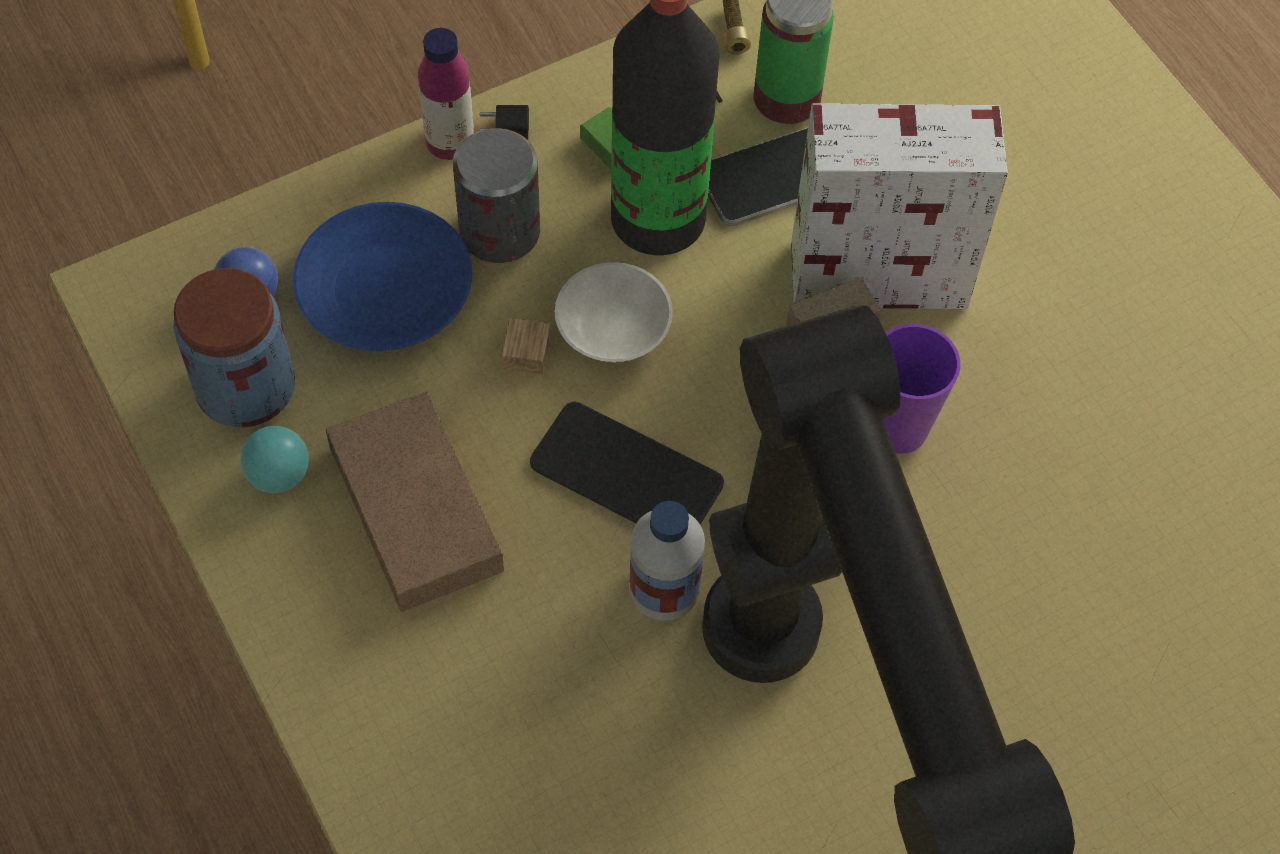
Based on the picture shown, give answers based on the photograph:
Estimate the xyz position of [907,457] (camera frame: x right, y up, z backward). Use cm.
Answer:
(23.1, -2.6, -177.3)

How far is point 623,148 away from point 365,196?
27.8 centimetres

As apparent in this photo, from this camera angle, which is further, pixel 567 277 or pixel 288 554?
pixel 567 277

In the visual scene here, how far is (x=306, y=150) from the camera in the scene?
276.2 cm

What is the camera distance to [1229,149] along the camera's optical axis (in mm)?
1944

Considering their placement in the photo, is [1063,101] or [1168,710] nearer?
[1168,710]

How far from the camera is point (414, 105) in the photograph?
2.803 m

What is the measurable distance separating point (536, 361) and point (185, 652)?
82.1 centimetres

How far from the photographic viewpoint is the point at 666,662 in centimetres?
167.5

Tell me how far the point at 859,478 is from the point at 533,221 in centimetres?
66.5

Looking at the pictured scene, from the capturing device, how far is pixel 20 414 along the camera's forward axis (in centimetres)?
255.4

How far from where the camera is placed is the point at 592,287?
1.838 m

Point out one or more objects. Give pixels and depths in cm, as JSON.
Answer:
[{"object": "cup", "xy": [920, 376], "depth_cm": 175.6}, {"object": "plate", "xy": [382, 276], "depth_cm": 184.9}]

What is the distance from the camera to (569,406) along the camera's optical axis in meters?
1.782

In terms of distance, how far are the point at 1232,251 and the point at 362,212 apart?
2.617 feet

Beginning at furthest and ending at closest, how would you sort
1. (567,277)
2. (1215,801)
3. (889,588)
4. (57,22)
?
(57,22), (567,277), (1215,801), (889,588)

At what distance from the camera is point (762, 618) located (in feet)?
5.260

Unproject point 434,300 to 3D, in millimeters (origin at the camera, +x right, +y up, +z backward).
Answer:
(-184, 113, -1836)
